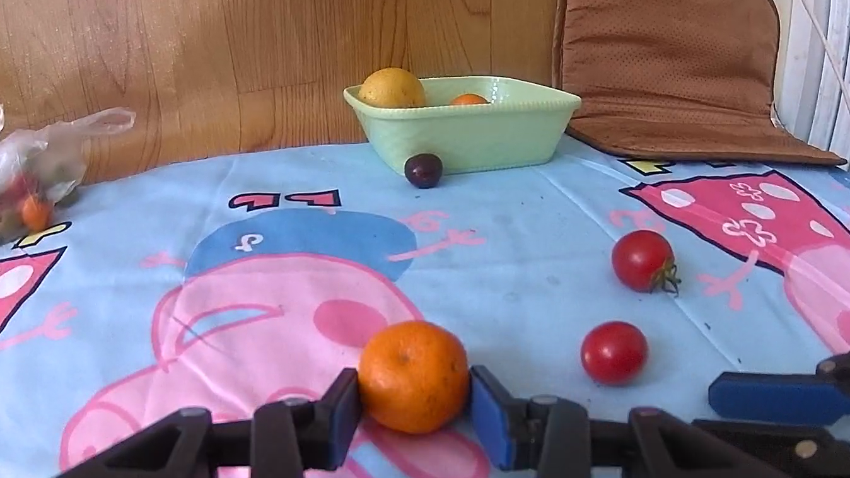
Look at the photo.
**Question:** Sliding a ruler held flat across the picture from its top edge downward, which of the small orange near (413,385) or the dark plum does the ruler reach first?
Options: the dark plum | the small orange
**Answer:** the dark plum

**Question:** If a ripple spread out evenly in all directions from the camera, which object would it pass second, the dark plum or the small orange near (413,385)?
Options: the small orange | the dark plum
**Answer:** the dark plum

